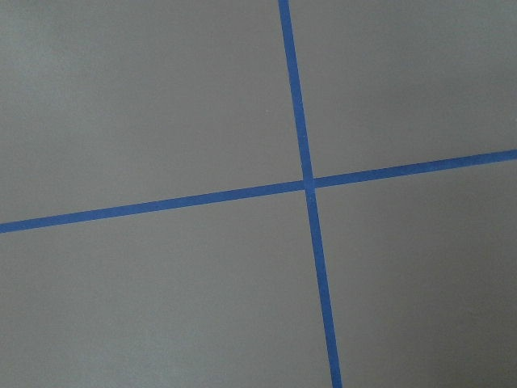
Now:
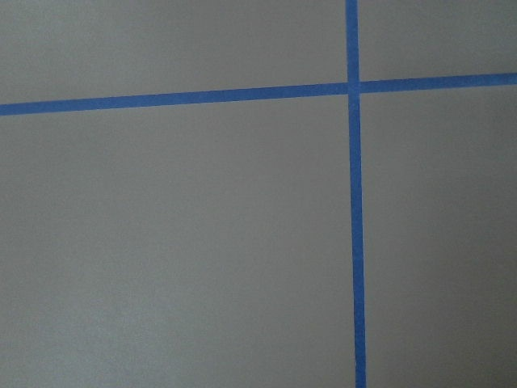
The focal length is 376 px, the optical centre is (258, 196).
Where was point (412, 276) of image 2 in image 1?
[380, 343]
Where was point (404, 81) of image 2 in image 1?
[351, 174]
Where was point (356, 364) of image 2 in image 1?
out of view
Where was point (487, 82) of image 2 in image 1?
[424, 170]
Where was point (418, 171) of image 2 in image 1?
[374, 250]
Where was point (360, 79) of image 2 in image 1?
[314, 176]
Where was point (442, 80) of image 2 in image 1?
[384, 171]
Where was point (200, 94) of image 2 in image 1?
[179, 200]
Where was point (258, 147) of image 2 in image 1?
[232, 240]
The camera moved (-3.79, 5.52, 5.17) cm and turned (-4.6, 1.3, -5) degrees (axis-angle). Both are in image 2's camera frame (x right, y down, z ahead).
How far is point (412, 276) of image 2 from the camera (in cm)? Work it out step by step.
In image 1: (380, 343)
Lens distortion: small
Corrected for the turn = (380, 343) rotated by (4.6, -1.3, 5) degrees = (356, 318)
Shift in x = 356 − 412 = -56 px
Pixels from centre = 356 − 258 = 98 px
Depth = (focal length × move right − pixels from centre × move ahead) ÷ shift = (376 × (-3.79) − 98 × 5.17) ÷ (-56) = (-1425.04 − 506.66) ÷ (-56) = -1931.7 ÷ (-56) = 34.5 cm
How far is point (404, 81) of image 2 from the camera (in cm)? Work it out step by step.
In image 1: (351, 174)
Lens distortion: small
Corrected for the turn = (351, 174) rotated by (4.6, -1.3, 5) degrees = (346, 152)
Shift in y = 152 − 81 = 71 px
Pixels from centre = 152 − 196 = -44 px
Depth = (focal length × move down − pixels from centre × move ahead) ÷ shift = (376 × 5.52 − (-44) × 5.17) ÷ 71 = (2075.52 − (-227.48)) ÷ 71 = 2303 ÷ 71 = 32.4 cm
